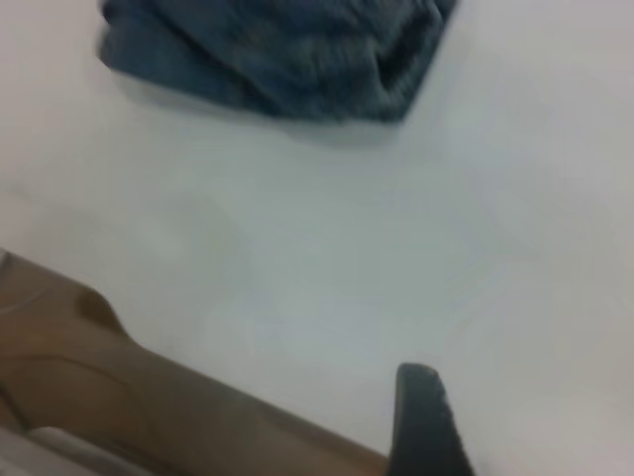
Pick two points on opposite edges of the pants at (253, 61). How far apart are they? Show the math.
Physical size: about 24.5 cm
Edge pixels: (103, 61), (431, 61)
Size in the image = 431 - 103 = 328 px
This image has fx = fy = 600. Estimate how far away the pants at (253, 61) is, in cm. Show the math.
Depth = focal length * physical size / size in the image = 600 * 24.5 / 328 = 44.8 cm
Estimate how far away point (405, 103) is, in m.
0.448
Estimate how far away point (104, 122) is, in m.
0.479
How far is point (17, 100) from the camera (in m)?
0.486
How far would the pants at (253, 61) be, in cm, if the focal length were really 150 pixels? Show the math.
Depth = focal length * physical size / size in the image = 150 * 24.5 / 328 = 11.2 cm
